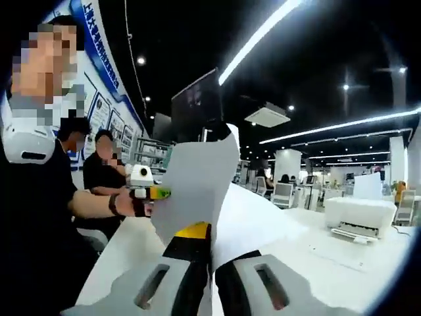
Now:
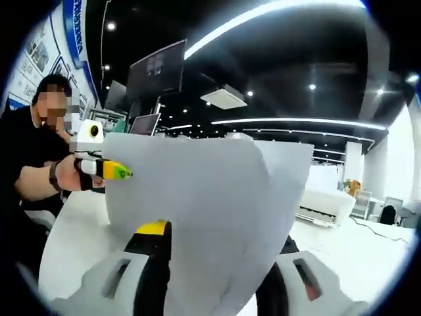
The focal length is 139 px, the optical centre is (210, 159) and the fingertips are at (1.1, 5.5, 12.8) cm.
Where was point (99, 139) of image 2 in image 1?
[148, 178]
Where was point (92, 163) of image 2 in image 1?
[142, 190]
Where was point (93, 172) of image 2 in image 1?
[143, 197]
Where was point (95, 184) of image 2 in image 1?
[146, 210]
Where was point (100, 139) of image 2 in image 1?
[150, 178]
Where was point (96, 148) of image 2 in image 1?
[146, 184]
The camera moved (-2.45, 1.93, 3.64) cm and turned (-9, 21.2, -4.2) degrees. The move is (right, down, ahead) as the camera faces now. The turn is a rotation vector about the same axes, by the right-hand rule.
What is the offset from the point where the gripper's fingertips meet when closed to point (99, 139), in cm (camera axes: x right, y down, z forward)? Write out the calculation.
Match in image 1: (148, 178)
Lens distortion: too large to triangulate
Depth by eye: about 20.9 cm
Right of the camera: about -22.4 cm
Down from the camera: about -4.0 cm
Offset = (right, down, depth) - fingertips = (-22.4, -4.0, 20.9) - (1.1, 5.5, 12.8) = (-23.5, -9.5, 8.1) cm
Between the fingers? no
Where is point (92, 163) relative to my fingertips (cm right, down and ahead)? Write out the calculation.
Match in image 1: (142, 190)
Lens distortion: too large to triangulate
Depth by eye: about 16.5 cm
Right of the camera: about -19.4 cm
Down from the camera: about 0.6 cm
Offset = (right, down, depth) - fingertips = (-19.4, 0.6, 16.5) - (1.1, 5.5, 12.8) = (-20.5, -4.9, 3.7) cm
Between the fingers? no
